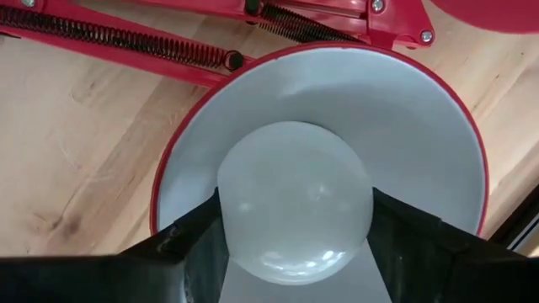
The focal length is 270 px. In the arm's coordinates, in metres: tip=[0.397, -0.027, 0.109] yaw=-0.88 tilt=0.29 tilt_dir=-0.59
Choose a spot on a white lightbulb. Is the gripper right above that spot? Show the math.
White lightbulb: at (295, 210)
Going straight down, the gripper lands at: (299, 199)
Error right in the picture: about -0.009 m
Error up in the picture: about 0.005 m, ignoring height (the point only appears below the landing spot because of the viewpoint)
Picture right, in the arm's axes = (cos(yaw), sin(yaw)) = (cos(-0.88), sin(-0.88)) = (0.637, -0.771)
Picture up, in the arm's axes = (-sin(yaw), cos(yaw)) = (0.771, 0.637)
Move = error right * picture right + error up * picture up = -0.009 * (0.637, -0.771) + 0.005 * (0.771, 0.637) = (-0.002, 0.010) m
New position = tip + move = (0.397, -0.027) + (-0.002, 0.010) = (0.395, -0.017) m
Length of the move = sqrt((-0.002)^2 + 0.010^2) = 0.010 m
Lined up (within 0.02 m)? 0.010 < 0.02, so yes
